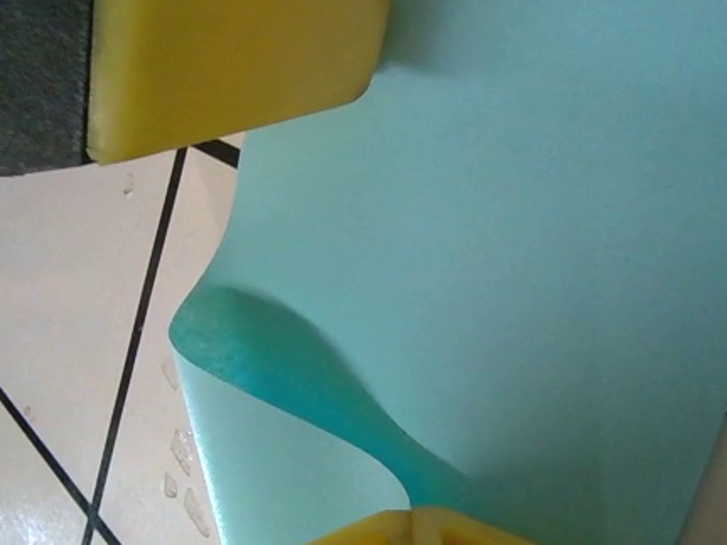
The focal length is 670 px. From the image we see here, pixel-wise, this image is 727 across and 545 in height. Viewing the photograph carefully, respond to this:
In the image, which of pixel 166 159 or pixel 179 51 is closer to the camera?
pixel 179 51

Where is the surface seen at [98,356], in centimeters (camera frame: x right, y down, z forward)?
(-6.7, 2.2, 17.1)

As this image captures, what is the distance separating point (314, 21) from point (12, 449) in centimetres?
17.8

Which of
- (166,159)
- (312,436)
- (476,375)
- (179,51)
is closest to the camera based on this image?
(179,51)

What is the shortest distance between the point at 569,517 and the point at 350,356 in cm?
4.3

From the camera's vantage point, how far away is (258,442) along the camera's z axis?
128 millimetres

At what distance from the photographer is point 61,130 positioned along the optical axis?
75 mm

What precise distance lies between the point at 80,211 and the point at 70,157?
0.363 feet

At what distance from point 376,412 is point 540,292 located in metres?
0.034

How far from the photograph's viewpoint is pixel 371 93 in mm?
113

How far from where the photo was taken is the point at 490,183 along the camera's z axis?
0.319 ft

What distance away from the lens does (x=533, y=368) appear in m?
0.092

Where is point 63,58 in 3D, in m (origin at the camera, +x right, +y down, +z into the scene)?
(-0.032, -0.022, 0.072)

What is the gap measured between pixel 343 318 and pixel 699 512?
62 millimetres

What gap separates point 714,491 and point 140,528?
128mm

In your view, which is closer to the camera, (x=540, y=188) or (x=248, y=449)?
(x=540, y=188)

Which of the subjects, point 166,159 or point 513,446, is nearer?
point 513,446

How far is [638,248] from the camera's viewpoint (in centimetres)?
8.3

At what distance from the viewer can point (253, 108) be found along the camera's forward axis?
84mm

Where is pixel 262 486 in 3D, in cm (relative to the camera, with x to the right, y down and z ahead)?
(-1.9, 4.1, 12.7)

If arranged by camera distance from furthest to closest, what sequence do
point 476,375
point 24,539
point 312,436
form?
point 24,539
point 312,436
point 476,375

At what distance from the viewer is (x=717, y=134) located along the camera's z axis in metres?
0.077

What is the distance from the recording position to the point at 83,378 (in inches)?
6.94
